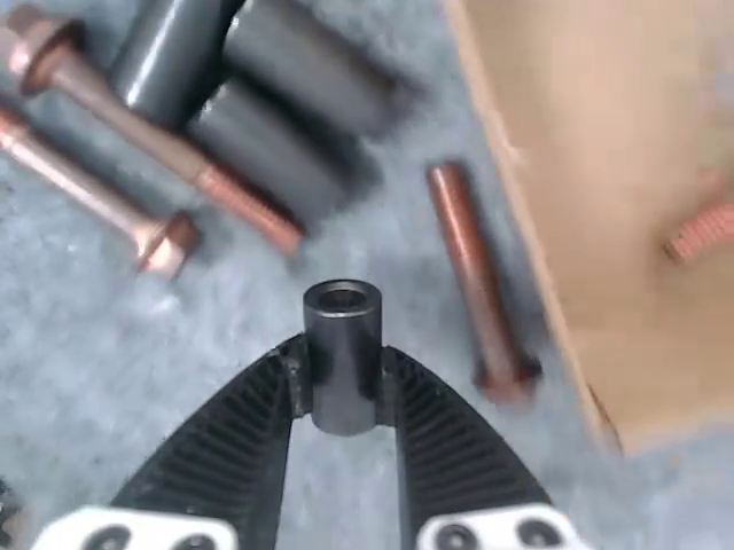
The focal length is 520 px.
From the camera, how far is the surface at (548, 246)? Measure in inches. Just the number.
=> 6.1
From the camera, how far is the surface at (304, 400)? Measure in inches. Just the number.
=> 4.7
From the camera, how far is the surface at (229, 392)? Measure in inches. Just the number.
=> 4.3
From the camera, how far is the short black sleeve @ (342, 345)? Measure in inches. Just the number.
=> 4.6
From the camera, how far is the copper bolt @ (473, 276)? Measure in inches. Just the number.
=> 6.1
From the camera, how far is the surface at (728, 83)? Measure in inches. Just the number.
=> 5.4
